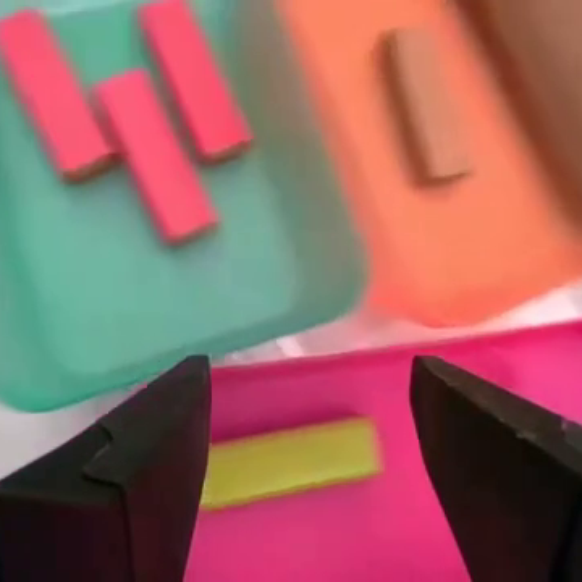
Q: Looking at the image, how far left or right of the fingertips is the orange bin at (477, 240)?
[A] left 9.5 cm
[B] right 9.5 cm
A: B
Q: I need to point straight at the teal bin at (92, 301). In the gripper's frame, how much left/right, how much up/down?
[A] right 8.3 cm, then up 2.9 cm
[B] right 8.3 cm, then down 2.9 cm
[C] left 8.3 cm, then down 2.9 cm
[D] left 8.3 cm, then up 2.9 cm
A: C
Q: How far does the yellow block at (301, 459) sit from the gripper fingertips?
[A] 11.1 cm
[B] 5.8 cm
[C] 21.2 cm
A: A
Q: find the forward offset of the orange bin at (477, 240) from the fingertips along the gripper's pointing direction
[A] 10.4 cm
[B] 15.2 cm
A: B
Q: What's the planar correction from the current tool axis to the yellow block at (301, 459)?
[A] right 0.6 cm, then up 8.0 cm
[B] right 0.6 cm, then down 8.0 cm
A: B
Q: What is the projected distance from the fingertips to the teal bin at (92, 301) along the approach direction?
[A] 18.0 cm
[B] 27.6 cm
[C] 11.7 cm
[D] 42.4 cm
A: C
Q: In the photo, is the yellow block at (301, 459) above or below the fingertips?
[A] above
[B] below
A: B
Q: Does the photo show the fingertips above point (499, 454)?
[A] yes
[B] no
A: A
